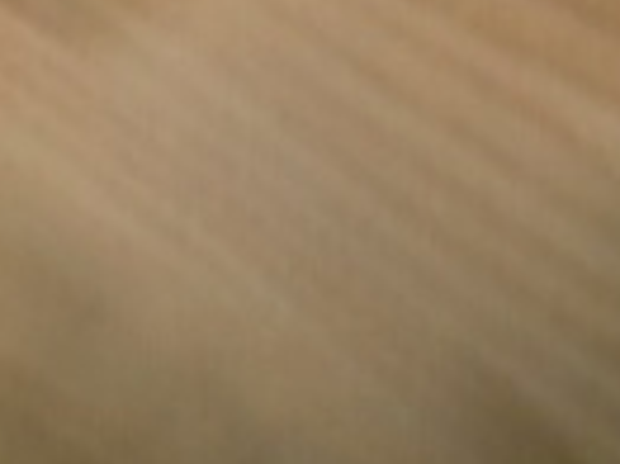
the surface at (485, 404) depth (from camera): 13 cm
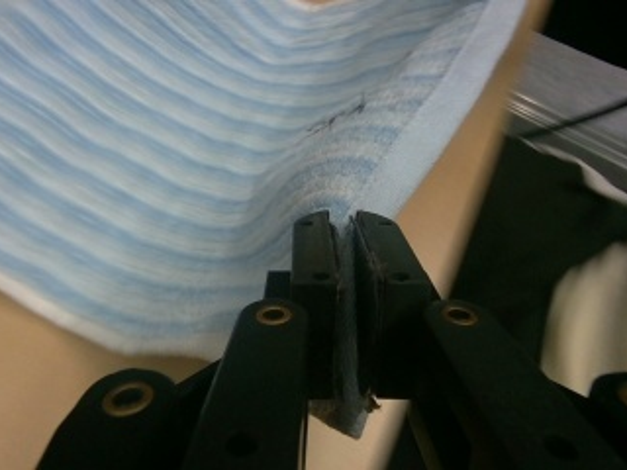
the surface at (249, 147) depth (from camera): 25 cm
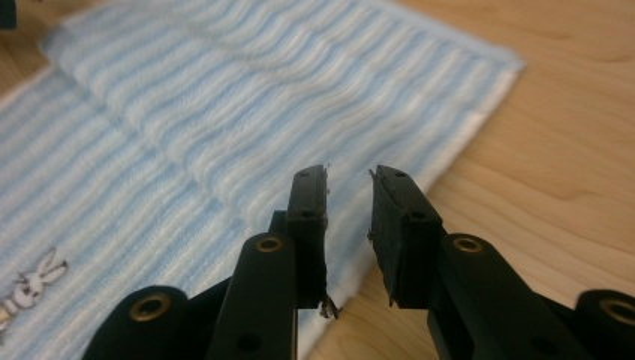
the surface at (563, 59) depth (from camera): 20 cm
